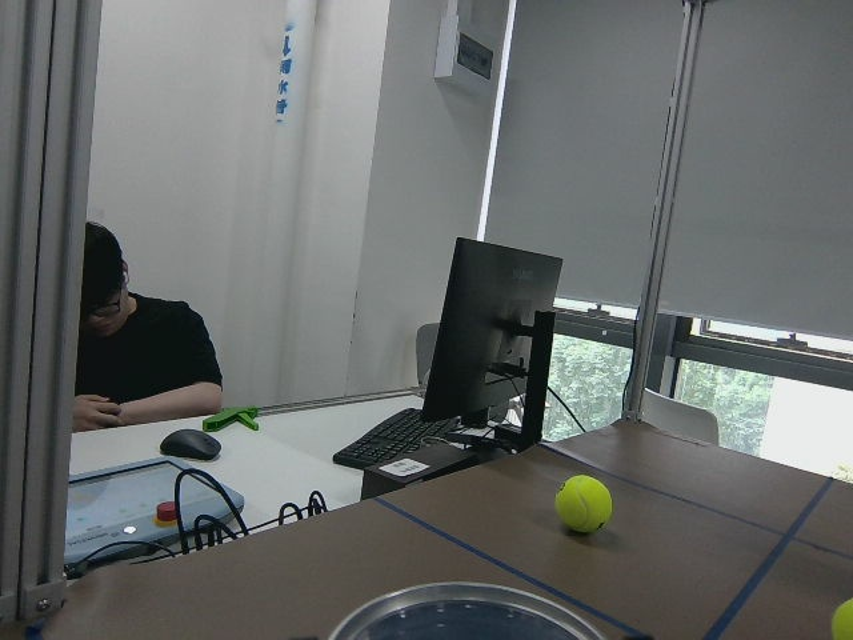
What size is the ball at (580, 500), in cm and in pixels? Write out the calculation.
Actual size ≈ 6.7 cm
Opposite edges: (563, 483), (604, 524)
Size in the image = sqrt((604 - 563)^2 + (524 - 483)^2) = 58 px
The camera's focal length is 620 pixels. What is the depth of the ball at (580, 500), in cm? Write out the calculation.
Depth = focal length * actual size / size in the image = 620 * 6.7 / 58 = 71.6 cm
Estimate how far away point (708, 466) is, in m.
1.104
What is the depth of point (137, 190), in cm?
237.9
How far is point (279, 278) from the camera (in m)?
2.589
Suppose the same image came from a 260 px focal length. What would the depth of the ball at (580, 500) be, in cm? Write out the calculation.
Depth = focal length * actual size / size in the image = 260 * 6.7 / 58 = 30.0 cm
